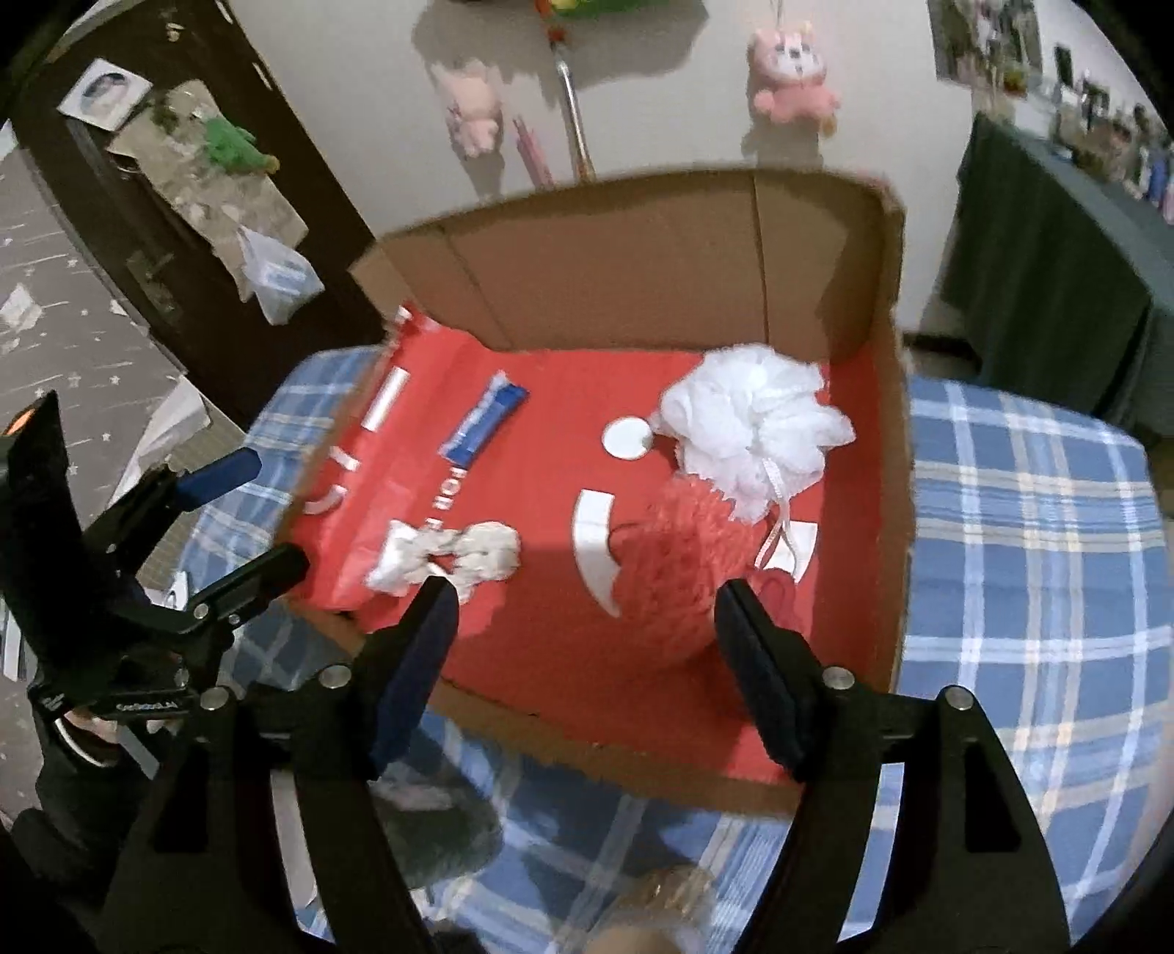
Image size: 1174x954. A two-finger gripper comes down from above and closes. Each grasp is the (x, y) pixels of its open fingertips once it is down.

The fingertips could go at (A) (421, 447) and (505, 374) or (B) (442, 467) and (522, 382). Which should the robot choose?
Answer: B

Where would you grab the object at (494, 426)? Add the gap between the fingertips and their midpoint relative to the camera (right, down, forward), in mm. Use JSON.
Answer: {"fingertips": [[445, 469], [523, 382]], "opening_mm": 90, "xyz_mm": [-73, -33, 335]}

